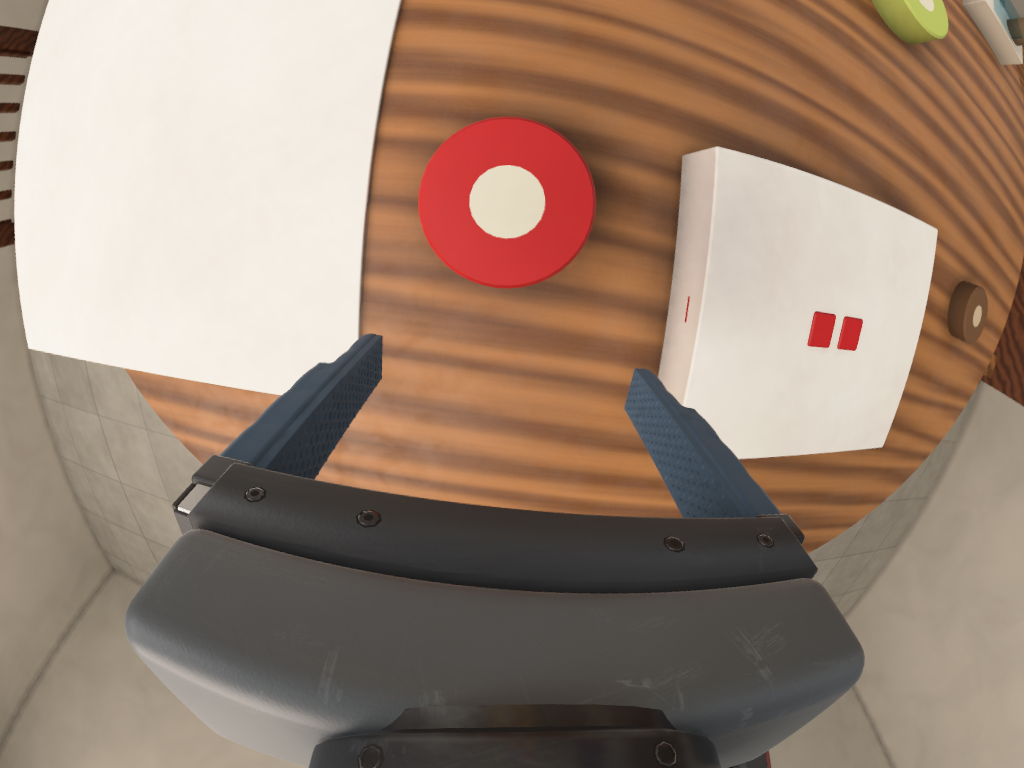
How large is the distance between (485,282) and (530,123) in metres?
0.11

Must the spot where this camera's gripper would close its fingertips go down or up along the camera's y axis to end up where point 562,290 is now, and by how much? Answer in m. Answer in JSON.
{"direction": "up", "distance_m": 0.068}

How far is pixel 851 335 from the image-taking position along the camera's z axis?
267mm

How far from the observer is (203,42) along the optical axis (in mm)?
204

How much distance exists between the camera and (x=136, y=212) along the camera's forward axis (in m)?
0.26

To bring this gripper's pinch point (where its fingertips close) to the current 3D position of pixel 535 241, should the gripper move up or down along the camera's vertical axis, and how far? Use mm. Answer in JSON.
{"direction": "up", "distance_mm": 86}

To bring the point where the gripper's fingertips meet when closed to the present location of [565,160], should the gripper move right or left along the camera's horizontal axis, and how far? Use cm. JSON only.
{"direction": "right", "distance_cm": 3.6}

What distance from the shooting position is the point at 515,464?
14.94 inches

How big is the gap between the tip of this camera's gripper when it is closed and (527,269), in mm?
87

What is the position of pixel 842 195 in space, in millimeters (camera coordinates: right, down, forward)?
(256, -146, 224)

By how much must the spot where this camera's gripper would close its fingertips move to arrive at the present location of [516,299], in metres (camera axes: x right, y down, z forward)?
(0.006, -0.060, 0.110)

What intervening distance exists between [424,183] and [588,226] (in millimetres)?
109

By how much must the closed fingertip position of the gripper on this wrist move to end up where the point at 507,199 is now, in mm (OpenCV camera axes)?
(-1, -110, 34)

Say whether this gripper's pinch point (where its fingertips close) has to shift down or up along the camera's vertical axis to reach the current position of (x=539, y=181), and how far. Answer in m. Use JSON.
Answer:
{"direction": "up", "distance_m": 0.122}

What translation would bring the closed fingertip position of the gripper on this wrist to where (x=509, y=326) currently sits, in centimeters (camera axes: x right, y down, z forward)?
(0.0, -4.0, 11.9)

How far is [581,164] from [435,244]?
10.7cm

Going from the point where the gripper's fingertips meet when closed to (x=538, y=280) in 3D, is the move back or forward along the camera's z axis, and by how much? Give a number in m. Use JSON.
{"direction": "forward", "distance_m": 0.057}

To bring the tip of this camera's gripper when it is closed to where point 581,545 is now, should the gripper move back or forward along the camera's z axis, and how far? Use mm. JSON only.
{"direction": "back", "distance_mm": 137}

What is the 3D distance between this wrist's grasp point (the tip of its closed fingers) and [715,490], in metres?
0.12

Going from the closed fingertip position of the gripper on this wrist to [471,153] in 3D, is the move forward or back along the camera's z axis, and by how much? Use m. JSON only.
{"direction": "forward", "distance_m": 0.022}
